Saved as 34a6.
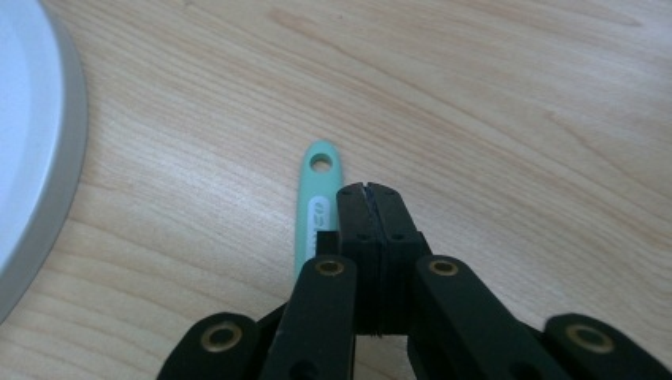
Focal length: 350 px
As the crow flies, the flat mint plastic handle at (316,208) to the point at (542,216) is 3.1 inches.
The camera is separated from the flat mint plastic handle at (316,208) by 3.9 inches.
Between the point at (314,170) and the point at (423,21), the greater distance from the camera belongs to the point at (423,21).
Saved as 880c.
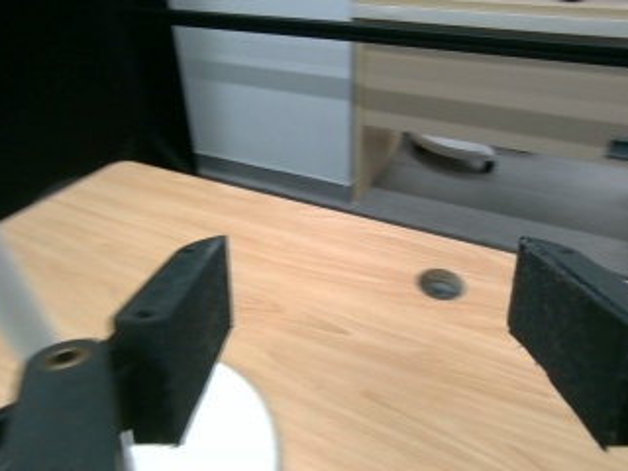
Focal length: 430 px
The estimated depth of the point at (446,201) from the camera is 66.3 inches.
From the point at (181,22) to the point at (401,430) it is 51.9 inches.
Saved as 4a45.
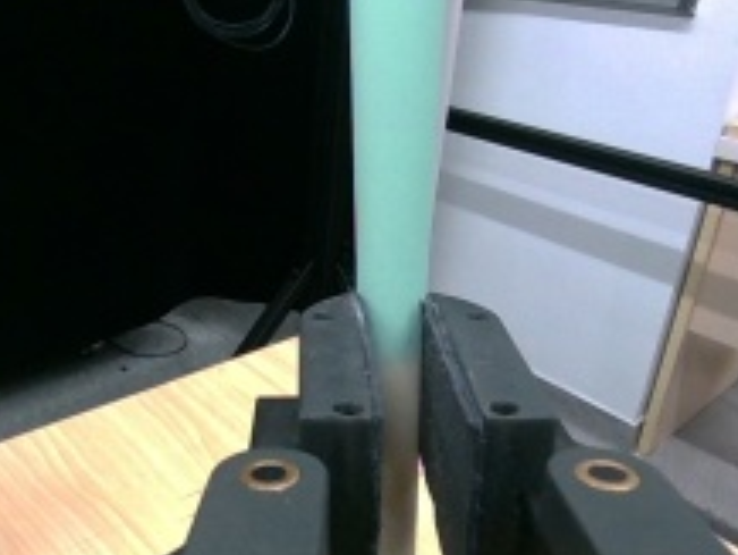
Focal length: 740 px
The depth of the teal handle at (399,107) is 3.4 inches.
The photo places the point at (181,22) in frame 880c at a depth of 50.3 inches.
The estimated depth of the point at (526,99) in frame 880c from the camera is 49.1 inches.
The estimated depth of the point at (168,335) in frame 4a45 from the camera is 72.4 inches.
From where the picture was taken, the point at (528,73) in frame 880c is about 47.6 inches away.
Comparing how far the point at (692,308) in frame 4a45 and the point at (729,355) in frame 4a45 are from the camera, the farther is the point at (729,355) in frame 4a45.
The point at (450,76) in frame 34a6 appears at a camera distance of 5.3 inches.
